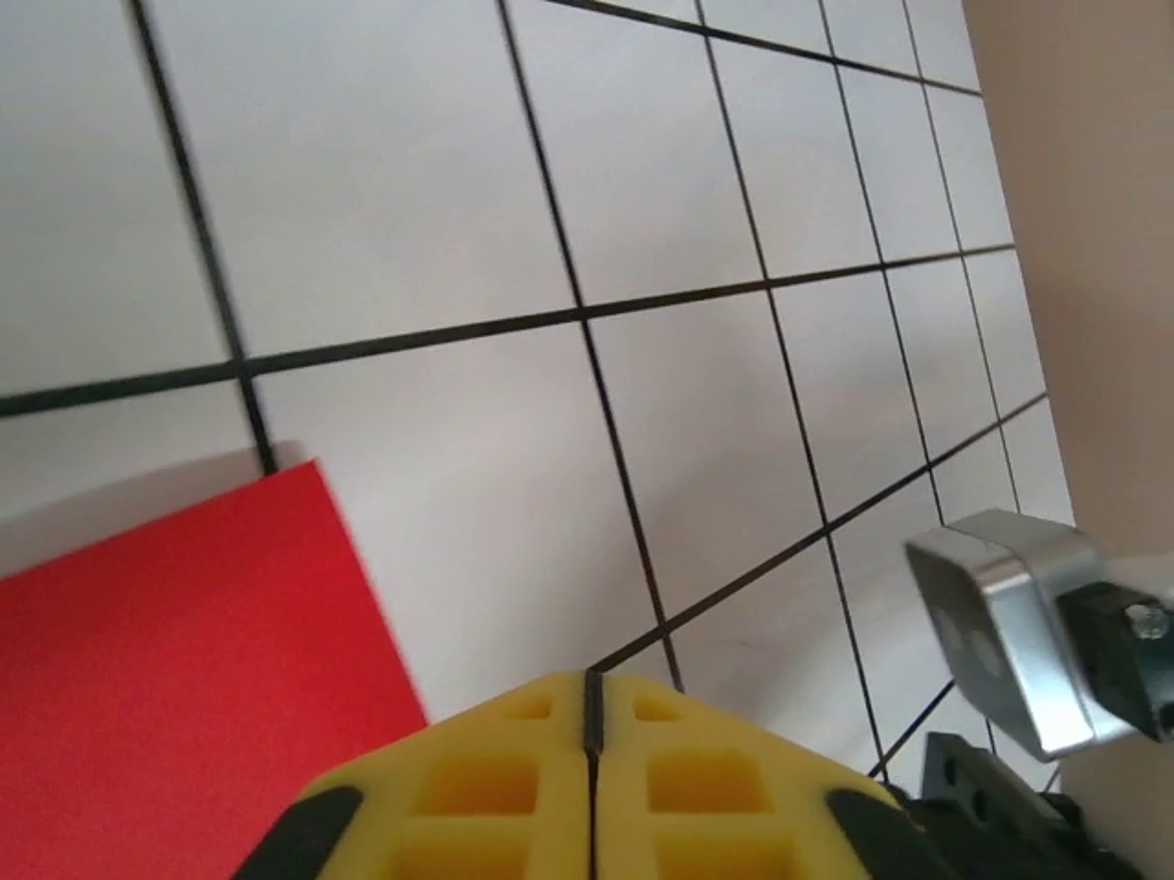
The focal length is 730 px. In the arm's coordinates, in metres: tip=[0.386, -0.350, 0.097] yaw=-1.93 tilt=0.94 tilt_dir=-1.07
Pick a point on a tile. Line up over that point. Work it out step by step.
Tile: pixel (373, 182)
Spot straight below the gripper: (329, 659)
Error right in the picture: about 0.002 m
Error up in the picture: about 0.114 m
Picture right, in the arm's axes = (cos(yaw), sin(yaw)) = (cos(-1.93), sin(-1.93)) = (-0.352, -0.936)
Picture up, in the arm's axes = (-sin(yaw), cos(yaw)) = (0.936, -0.352)
Move = error right * picture right + error up * picture up = 0.002 * (-0.352, -0.936) + 0.114 * (0.936, -0.352) = (0.106, -0.042) m
New position = tip + move = (0.386, -0.350) + (0.106, -0.042) = (0.492, -0.392) m
Distance to move = sqrt(0.106^2 + (-0.042)^2) = 0.114 m
Lined up already (within 0.02 m)? 0.114 >= 0.02, so no
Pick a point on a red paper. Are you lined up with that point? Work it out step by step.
Red paper: pixel (202, 659)
Spot straight below the gripper: (329, 659)
Error right in the picture: about -0.025 m
Error up in the picture: about 0.002 m
Picture right, in the arm's axes = (cos(yaw), sin(yaw)) = (cos(-1.93), sin(-1.93)) = (-0.352, -0.936)
Picture up, in the arm's axes = (-sin(yaw), cos(yaw)) = (0.936, -0.352)
Move = error right * picture right + error up * picture up = -0.025 * (-0.352, -0.936) + 0.002 * (0.936, -0.352) = (0.011, 0.023) m
New position = tip + move = (0.386, -0.350) + (0.011, 0.023) = (0.397, -0.327) m
Distance to move = sqrt(0.011^2 + 0.023^2) = 0.025 m
Lined up (within 0.02 m)? 0.025 >= 0.02, so no
